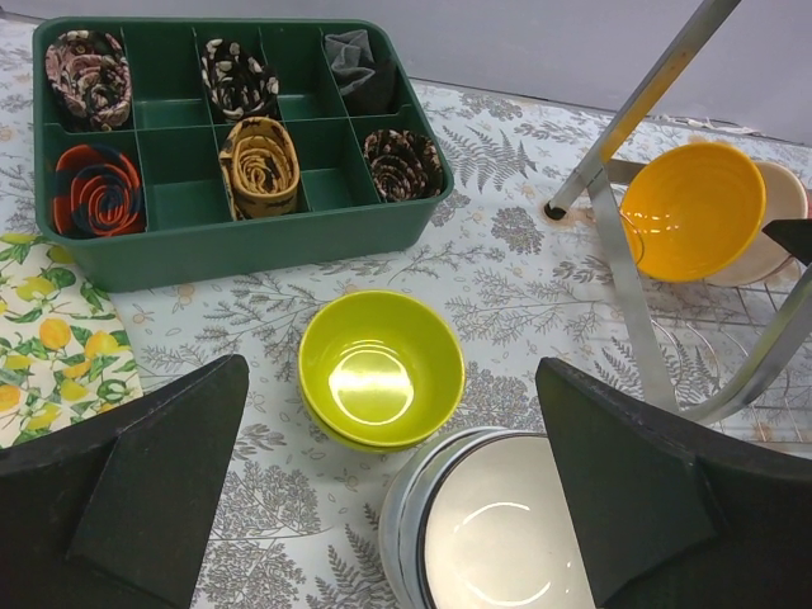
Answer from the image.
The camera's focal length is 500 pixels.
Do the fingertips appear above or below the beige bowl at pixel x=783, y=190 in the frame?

below

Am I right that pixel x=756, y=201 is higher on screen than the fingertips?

yes

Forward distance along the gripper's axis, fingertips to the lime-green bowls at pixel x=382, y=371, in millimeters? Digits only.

120

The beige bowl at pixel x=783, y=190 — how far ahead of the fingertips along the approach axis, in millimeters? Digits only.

269

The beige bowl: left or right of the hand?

right

